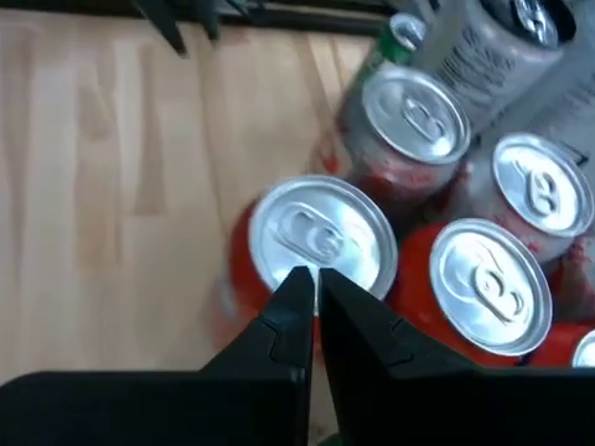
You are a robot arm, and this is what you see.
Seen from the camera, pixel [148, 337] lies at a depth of 359 millimetres.
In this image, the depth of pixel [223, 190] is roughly 443 millimetres.
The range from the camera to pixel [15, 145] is 395 millimetres.
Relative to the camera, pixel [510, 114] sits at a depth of 262 millimetres.
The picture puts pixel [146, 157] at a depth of 432 millimetres.
